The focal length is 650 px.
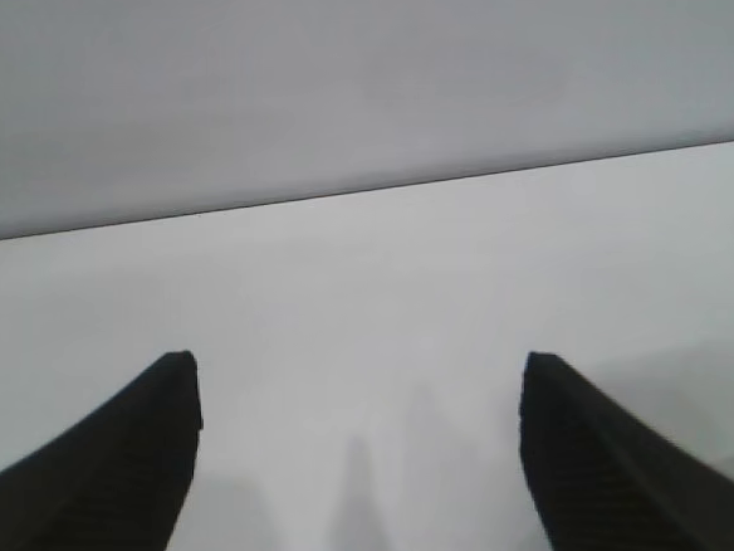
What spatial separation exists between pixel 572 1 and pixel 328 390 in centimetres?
20.0

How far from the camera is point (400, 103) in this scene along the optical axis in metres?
0.304

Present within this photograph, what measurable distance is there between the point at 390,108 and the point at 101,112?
0.127m

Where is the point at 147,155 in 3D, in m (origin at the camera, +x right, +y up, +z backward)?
(-0.099, 0.054, -0.291)

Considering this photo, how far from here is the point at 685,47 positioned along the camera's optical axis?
1.050 ft

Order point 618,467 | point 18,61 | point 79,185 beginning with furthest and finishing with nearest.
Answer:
point 79,185
point 18,61
point 618,467

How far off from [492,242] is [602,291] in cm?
6.0

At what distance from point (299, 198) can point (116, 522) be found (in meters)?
0.268

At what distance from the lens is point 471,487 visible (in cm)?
27.8

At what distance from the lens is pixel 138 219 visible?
1.070 feet

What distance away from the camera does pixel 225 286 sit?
1.000ft

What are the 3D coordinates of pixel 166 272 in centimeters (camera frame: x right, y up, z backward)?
(-9.4, 0.2, -30.4)

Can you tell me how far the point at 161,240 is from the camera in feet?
1.022

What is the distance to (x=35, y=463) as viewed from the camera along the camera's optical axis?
0.271 ft

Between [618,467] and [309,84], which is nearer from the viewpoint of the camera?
[618,467]

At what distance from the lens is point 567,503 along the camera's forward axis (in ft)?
0.342

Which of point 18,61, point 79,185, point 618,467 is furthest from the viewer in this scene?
point 79,185

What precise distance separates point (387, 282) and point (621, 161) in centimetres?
15.9

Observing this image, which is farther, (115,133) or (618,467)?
(115,133)

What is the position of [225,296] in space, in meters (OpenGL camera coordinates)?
(-0.066, -0.010, -0.302)

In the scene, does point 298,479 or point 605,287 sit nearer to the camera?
point 298,479

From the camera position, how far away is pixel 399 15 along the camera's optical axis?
0.863 ft

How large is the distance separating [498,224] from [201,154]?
0.504ft
